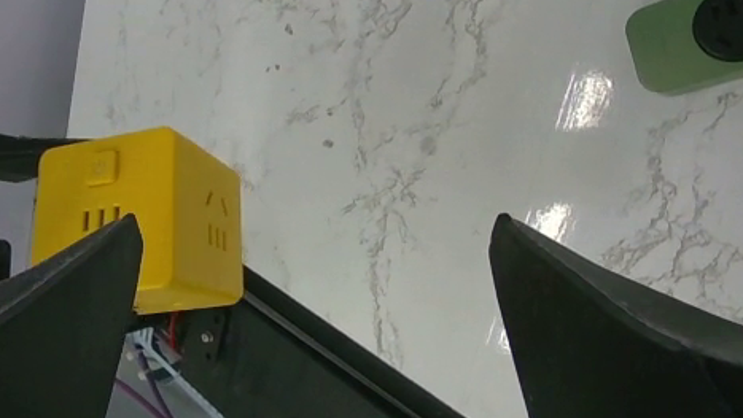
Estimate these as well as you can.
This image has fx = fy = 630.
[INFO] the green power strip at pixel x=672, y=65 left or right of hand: Right.
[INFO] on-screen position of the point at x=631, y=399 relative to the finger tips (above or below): Below.
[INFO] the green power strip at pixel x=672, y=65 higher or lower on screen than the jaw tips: Higher.
